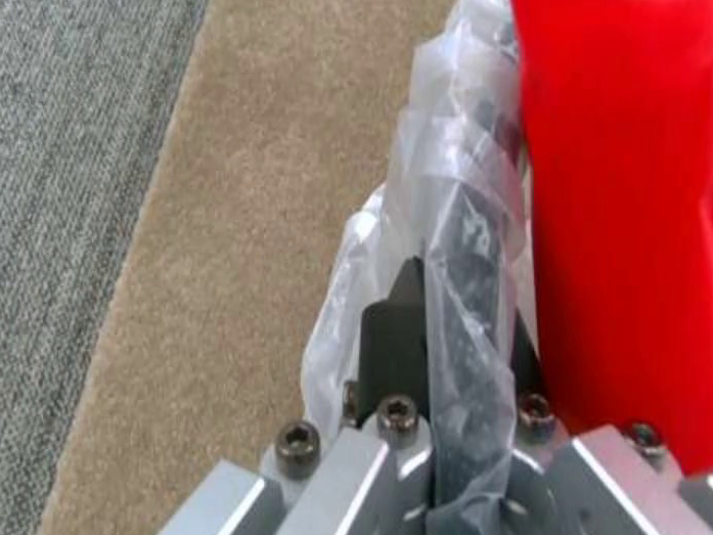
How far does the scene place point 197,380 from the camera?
0.347 metres

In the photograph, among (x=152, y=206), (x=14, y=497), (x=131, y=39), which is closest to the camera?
(x=14, y=497)

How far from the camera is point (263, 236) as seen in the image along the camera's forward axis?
0.387m

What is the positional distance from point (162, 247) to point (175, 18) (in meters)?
0.168

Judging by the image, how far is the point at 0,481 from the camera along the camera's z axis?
0.318m

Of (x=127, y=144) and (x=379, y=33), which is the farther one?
(x=379, y=33)

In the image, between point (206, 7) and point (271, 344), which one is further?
point (206, 7)

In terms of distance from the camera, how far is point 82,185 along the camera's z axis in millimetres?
387

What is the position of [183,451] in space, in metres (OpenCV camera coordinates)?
(-0.113, 0.091, 0.331)

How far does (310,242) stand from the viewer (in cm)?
39.0

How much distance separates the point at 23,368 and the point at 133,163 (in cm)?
13.5

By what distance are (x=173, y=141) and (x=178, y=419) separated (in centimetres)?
16.7

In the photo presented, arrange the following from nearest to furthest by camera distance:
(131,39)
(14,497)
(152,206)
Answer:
1. (14,497)
2. (152,206)
3. (131,39)

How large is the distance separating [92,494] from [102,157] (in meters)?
0.191

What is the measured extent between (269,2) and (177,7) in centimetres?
8.0

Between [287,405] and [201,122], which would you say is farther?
[201,122]

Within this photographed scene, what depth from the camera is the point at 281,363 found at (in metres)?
0.357

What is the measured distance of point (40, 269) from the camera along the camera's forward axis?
0.363 meters

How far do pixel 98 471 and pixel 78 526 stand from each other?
0.026m

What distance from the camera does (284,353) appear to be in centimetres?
35.9

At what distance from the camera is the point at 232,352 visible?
1.168ft

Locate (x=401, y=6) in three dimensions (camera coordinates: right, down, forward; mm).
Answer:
(43, -183, 475)

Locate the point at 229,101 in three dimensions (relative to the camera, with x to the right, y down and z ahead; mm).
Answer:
(-103, -101, 421)
